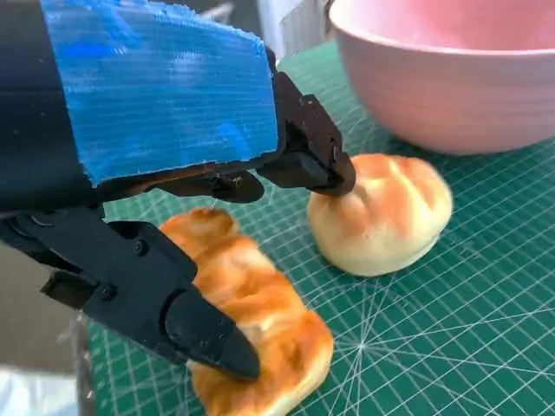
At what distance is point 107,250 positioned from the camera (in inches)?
2.90

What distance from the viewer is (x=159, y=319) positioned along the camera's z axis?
0.084m

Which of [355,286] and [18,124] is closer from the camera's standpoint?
[18,124]

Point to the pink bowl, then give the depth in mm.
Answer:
(450, 86), 176 mm

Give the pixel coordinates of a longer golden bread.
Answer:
[252, 320]

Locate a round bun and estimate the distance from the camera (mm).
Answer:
(386, 222), 168 mm

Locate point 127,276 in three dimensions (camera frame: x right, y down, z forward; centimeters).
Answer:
(-3.4, 1.5, 7.7)

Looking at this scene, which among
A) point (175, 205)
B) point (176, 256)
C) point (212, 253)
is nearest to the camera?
point (176, 256)

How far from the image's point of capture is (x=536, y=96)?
168mm

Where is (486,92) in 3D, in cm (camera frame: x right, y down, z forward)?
(10.7, -6.0, 17.1)

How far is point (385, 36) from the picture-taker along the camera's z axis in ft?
0.961

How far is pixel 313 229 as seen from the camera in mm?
199

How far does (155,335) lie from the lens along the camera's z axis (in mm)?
84

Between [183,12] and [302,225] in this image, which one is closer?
[183,12]

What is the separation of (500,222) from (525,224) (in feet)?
0.043

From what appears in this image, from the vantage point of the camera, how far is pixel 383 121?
0.782 feet

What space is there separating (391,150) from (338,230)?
4.95 inches

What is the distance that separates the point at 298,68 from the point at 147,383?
0.367 m

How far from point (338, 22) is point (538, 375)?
8.63 inches

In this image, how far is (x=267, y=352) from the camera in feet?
0.439
